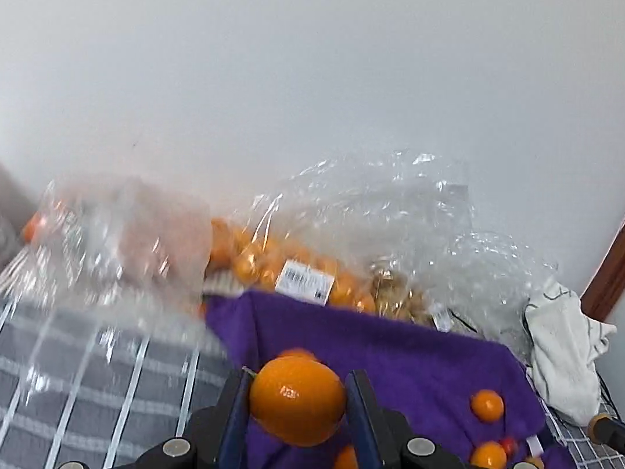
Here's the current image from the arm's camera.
Moving the orange seen at (297, 395) so it sits at the white cloth seen at (568, 340): farther from the camera, or closer to the camera?
=> farther
If the gripper fingers can only open to 1 cm, is the orange seen at (297, 395) too wide to fit between them? Yes or no?
=> yes
Can you tell me if the white cloth seen at (568, 340) is right or left of the orange seen at (297, 395) in this shot?
=> right
